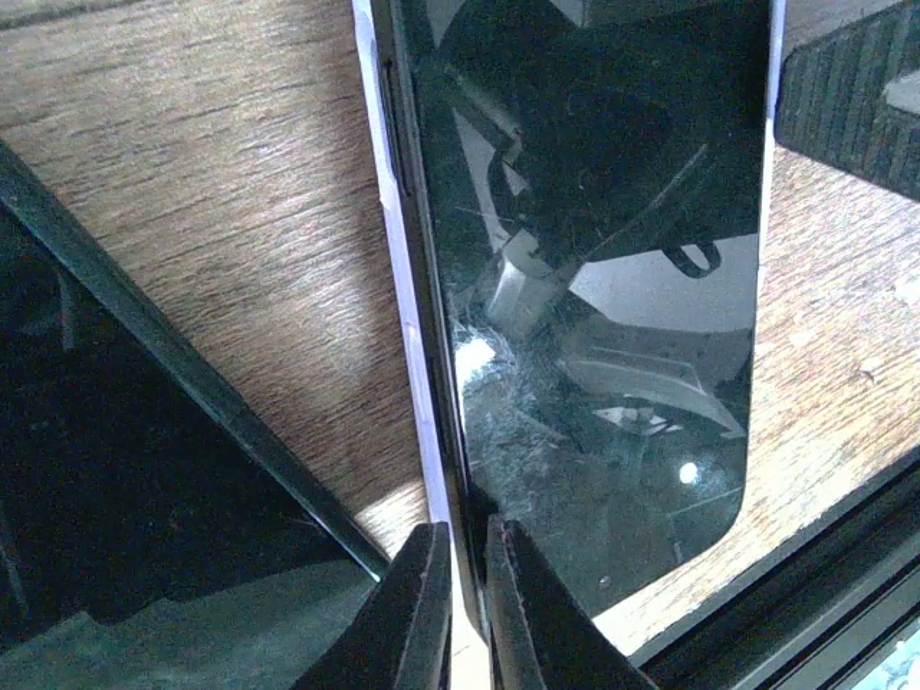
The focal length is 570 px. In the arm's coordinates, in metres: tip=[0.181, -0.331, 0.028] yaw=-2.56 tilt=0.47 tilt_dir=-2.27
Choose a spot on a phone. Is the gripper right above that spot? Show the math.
Phone: pixel (569, 147)
Spot straight below the gripper: (459, 542)
Offset right in the picture ~ 0.020 m
Offset up in the picture ~ 0.065 m
Picture right, in the arm's axes = (cos(yaw), sin(yaw)) = (cos(-2.56), sin(-2.56)) = (-0.836, -0.549)
Picture up, in the arm's axes = (-sin(yaw), cos(yaw)) = (0.549, -0.836)
Move = offset right * picture right + offset up * picture up = 0.020 * (-0.836, -0.549) + 0.065 * (0.549, -0.836) = (0.019, -0.065) m
New position = tip + move = (0.181, -0.331) + (0.019, -0.065) = (0.200, -0.396) m
Distance to move = sqrt(0.019**2 + (-0.065)**2) = 0.068 m
Lined up (within 0.02 m)? 0.068 >= 0.02, so no
